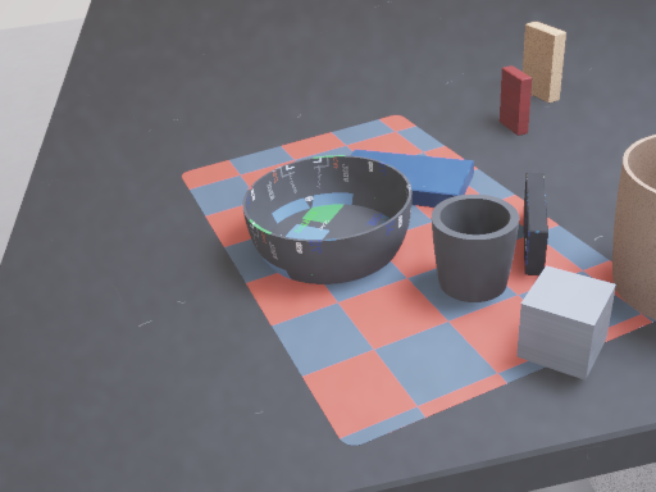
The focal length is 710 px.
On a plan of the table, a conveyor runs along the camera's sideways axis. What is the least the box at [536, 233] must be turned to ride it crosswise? 15 degrees
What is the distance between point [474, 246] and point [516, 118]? 9 in
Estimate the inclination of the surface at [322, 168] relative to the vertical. 3 degrees
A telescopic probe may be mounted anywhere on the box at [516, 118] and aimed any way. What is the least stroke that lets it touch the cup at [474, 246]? 7 in
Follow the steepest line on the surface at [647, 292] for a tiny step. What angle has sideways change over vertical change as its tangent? 6 degrees
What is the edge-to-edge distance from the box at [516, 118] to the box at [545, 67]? 2 in
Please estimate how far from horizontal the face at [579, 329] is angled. 90 degrees
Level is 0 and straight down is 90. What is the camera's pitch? 34 degrees
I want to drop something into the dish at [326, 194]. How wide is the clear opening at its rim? 4 in
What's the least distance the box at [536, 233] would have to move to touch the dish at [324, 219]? 3 in
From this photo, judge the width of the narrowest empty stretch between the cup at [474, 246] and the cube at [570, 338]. 1 in
